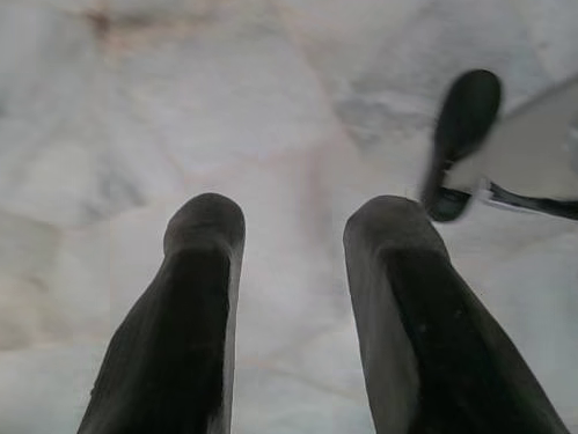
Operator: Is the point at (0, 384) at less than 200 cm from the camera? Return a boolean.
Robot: True
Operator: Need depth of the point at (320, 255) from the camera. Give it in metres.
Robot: 0.622 m
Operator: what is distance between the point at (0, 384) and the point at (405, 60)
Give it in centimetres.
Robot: 84.9 cm
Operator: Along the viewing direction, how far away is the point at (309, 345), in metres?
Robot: 0.648 m
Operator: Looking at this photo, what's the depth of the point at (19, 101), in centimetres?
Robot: 62.6 cm
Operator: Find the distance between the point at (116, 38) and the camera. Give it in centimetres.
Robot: 57.8 cm
